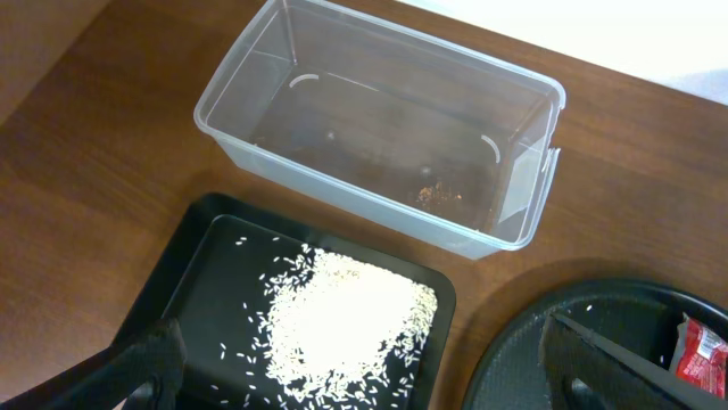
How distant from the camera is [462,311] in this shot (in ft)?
1.232

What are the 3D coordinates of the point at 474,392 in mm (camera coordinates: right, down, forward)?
(101, 173, 340)

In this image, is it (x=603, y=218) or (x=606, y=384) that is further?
(x=603, y=218)

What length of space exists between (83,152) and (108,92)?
0.084 metres

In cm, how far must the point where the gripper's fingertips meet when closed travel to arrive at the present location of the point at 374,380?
28.2

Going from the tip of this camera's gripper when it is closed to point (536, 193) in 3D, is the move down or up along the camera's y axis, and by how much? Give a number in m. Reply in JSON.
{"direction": "up", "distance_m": 0.045}

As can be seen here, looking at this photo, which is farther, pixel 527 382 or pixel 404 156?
pixel 404 156

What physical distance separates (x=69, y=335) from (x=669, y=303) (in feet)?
1.960

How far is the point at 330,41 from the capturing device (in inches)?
16.68

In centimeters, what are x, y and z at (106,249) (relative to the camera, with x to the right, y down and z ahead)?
(-27.0, 4.6, 38.1)

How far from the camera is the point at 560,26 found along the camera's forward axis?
47.8 cm

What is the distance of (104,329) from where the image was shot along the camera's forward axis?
1.158ft

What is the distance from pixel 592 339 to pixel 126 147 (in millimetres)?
487

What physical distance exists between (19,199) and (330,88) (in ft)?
1.202

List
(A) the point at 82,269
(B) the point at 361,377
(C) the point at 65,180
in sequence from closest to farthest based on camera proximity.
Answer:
(B) the point at 361,377 → (A) the point at 82,269 → (C) the point at 65,180

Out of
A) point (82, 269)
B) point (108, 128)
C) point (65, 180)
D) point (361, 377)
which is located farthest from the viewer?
point (108, 128)

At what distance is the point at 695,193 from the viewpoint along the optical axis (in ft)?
1.439

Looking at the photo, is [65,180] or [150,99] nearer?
[65,180]

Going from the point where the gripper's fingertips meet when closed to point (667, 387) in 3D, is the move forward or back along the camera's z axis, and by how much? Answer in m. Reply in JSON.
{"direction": "back", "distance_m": 0.031}

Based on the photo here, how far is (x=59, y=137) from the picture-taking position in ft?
1.402

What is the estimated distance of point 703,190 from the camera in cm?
44.0

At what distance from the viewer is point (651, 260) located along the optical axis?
405mm

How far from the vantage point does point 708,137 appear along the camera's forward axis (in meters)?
0.469

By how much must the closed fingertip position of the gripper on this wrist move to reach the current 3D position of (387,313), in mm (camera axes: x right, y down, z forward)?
(22, 74, 271)

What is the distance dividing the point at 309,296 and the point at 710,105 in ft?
1.882

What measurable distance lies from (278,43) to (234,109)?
98 millimetres

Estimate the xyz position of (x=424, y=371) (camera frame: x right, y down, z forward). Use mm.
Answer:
(56, 157, 347)
